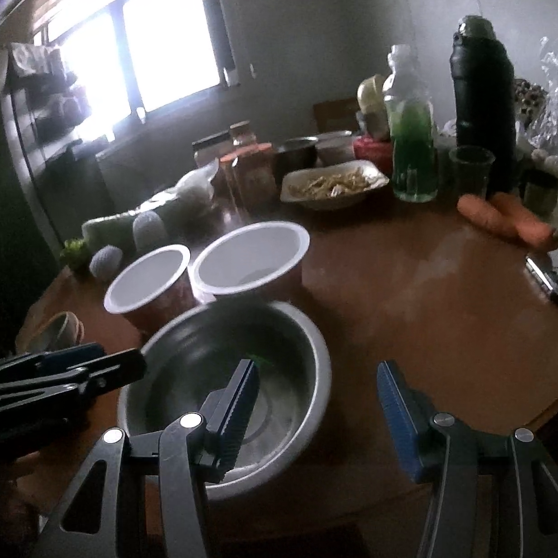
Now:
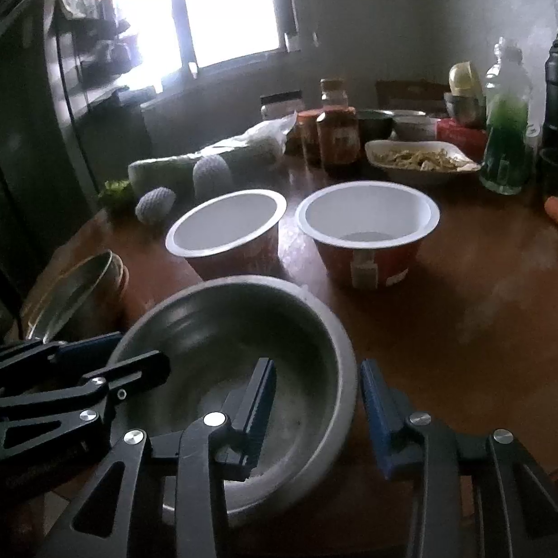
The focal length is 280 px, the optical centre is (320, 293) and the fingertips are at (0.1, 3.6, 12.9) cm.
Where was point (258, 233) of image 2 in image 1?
[166, 287]
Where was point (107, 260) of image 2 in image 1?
[63, 321]
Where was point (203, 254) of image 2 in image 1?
[126, 311]
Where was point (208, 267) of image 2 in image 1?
[138, 319]
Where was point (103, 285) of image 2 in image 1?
[62, 341]
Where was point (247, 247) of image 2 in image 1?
[159, 300]
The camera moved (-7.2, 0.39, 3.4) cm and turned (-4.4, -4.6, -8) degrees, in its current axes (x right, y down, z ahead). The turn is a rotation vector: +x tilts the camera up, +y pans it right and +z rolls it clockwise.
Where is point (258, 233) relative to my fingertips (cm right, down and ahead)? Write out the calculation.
Match in image 1: (166, 287)
Lens distortion: too large to triangulate
Depth by eye: about 19.3 cm
Right of the camera = (x - centre x) * depth / focal length = (258 - 320) * 19.3 / 280 = -4.3 cm
Down from the camera = (y - centre y) * depth / focal length = (233 - 293) * 19.3 / 280 = -4.1 cm
From the fingertips = (right, down, depth) - fingertips = (-4.3, -4.1, 19.3) - (0.1, 3.6, 12.9) = (-4.4, -7.7, 6.4) cm
Is that point where the fingertips would close? no
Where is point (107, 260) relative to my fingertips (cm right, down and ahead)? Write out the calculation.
Match in image 1: (63, 321)
Lens distortion: too large to triangulate
Depth by eye: about 22.7 cm
Right of the camera: about -22.2 cm
Down from the camera: about -3.4 cm
From the fingertips = (right, down, depth) - fingertips = (-22.2, -3.4, 22.7) - (0.1, 3.6, 12.9) = (-22.3, -7.0, 9.8) cm
Is that point where the fingertips would close? no
